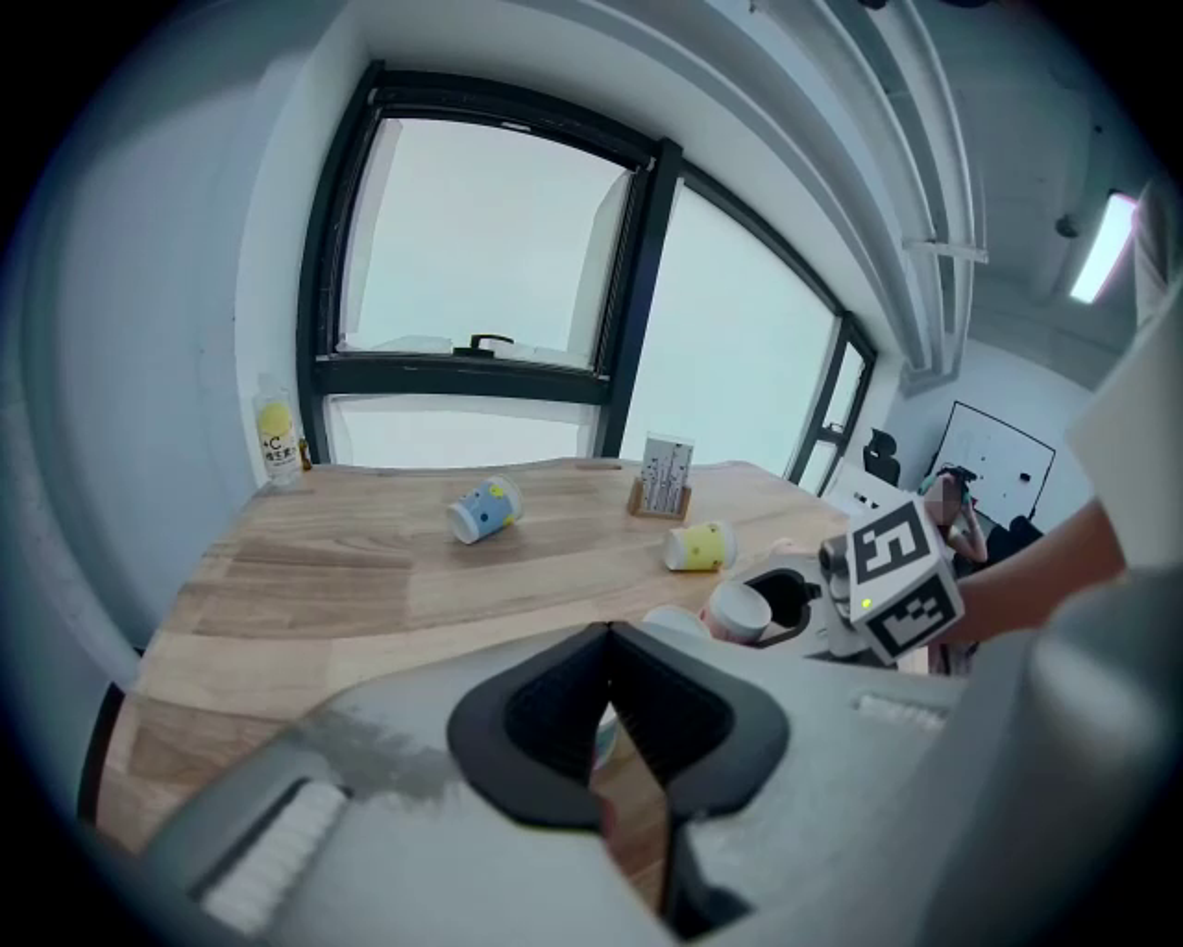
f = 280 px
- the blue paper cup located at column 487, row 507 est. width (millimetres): 61
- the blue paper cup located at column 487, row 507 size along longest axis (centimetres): 9.6
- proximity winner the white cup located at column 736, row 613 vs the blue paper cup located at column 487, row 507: white cup
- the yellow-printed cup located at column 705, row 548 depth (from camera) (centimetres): 34.0
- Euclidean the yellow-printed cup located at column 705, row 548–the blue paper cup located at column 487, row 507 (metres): 0.280
